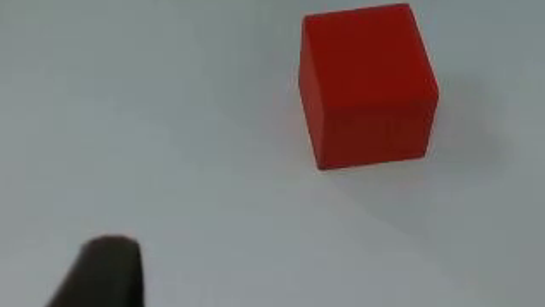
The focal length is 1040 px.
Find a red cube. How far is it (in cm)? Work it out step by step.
Position in the image: (367, 74)
Edge pixels: (358, 9), (378, 162)
Size in the image = sqrt((378 - 358)^2 + (162 - 9)^2) = 154 px
Physical size: about 6.7 cm
Distance = focal length * physical size / size in the image = 1040 * 6.7 / 154 = 45.2 cm
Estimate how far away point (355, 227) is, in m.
0.44
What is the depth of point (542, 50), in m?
0.49
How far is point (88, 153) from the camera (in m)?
0.47
